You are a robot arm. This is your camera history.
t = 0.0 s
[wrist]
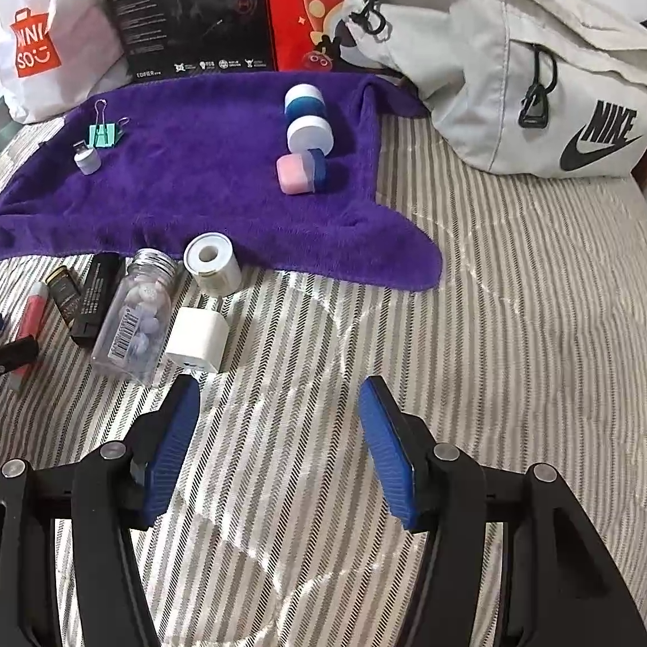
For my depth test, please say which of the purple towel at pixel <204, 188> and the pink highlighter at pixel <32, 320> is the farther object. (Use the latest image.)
The purple towel sits farther back.
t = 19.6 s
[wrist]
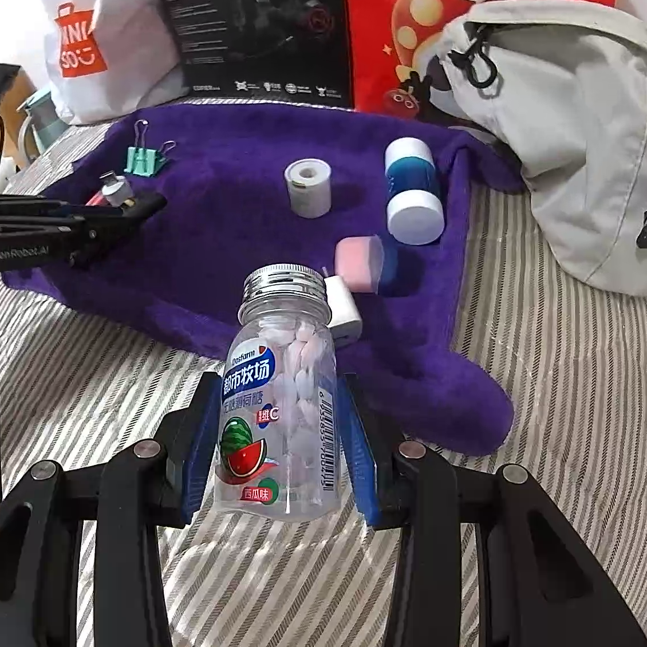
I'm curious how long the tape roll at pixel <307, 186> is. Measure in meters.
0.041 m or so.
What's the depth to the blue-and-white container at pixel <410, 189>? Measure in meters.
The blue-and-white container at pixel <410, 189> sits about 0.196 m away.
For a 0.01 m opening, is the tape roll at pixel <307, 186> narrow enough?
Nope
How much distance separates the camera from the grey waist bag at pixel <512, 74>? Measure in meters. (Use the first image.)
0.173 m or so.
